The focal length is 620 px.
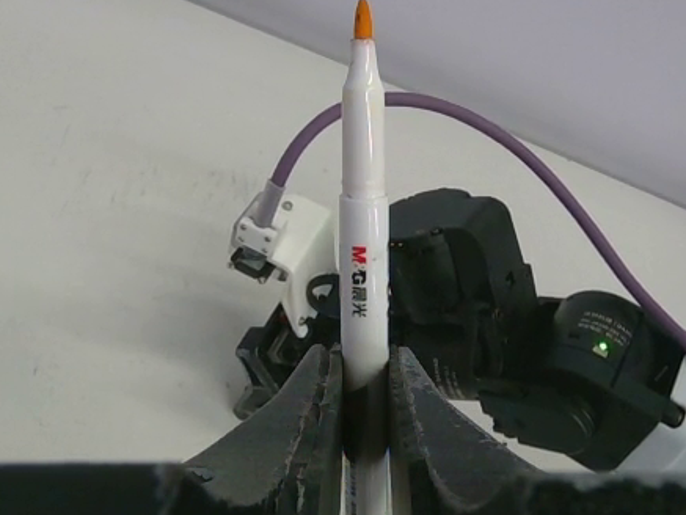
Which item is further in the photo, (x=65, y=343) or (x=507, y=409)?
(x=65, y=343)

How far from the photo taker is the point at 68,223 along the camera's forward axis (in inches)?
19.34

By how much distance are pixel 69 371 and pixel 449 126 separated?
52.1 centimetres

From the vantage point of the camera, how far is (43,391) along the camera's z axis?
1.370 feet

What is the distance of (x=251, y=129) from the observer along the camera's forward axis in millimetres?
625

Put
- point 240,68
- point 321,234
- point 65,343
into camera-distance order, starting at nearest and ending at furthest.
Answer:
1. point 321,234
2. point 65,343
3. point 240,68

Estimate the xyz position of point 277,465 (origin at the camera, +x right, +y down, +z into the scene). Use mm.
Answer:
(-8, 26, 77)

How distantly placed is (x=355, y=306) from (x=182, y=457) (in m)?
0.349

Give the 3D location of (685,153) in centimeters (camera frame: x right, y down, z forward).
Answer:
(47.9, -14.6, 84.6)

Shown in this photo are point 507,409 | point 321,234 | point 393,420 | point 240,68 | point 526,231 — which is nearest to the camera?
point 393,420

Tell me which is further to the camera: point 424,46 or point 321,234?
point 424,46

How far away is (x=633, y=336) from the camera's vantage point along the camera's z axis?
298mm

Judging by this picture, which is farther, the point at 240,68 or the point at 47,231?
the point at 240,68

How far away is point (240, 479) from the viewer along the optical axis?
0.071m

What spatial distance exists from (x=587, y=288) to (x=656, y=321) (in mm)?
420

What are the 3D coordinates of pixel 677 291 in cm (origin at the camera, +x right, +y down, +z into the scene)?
(43.5, 4.4, 77.9)

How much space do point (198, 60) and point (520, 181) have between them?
0.402m

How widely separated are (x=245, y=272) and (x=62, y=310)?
0.594ft

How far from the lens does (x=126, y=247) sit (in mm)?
501

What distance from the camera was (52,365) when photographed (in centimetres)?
42.9

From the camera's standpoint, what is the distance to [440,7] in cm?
69.9

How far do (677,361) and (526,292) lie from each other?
3.18 inches

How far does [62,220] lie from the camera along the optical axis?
1.611 ft
